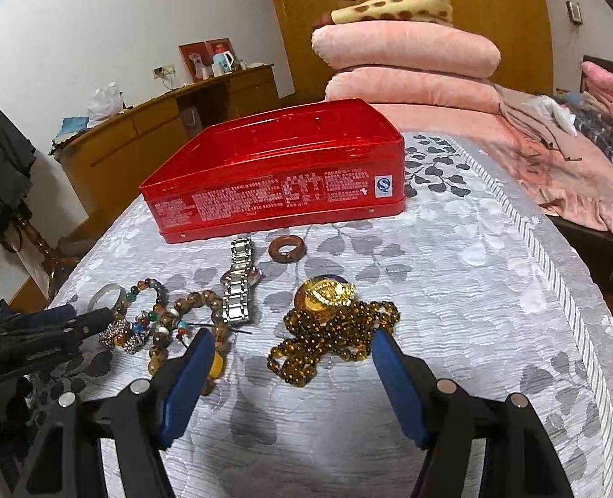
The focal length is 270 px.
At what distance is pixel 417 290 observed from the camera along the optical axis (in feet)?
0.55

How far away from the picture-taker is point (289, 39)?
311.2 cm

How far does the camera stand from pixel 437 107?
74.6cm

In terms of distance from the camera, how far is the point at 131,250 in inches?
10.67

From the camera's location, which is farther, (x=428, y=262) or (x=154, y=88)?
(x=154, y=88)

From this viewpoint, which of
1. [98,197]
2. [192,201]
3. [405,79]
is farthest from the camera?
[98,197]

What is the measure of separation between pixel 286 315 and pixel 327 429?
7.2 cm

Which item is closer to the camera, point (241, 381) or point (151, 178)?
point (241, 381)

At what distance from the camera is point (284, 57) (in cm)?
330.5

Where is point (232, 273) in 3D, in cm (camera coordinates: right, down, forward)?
(-5.4, 1.8, 19.4)

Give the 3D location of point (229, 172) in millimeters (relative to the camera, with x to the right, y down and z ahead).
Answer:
(-62, -63, 211)

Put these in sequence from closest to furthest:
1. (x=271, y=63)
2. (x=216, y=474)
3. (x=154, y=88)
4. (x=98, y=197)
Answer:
(x=216, y=474) → (x=98, y=197) → (x=154, y=88) → (x=271, y=63)

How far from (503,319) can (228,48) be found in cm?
331.9

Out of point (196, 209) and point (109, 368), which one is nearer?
point (109, 368)

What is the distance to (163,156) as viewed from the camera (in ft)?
5.07

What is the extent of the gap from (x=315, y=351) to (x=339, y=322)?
0.067 ft

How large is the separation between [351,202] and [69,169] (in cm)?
186.5

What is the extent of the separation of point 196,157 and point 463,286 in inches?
13.88

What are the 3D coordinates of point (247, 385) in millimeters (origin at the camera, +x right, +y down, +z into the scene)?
(-32, 75, 136)

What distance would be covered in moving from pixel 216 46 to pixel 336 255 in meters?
3.08

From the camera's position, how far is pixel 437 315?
15.0cm

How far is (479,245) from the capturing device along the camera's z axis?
0.19 metres

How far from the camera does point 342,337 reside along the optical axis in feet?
0.46
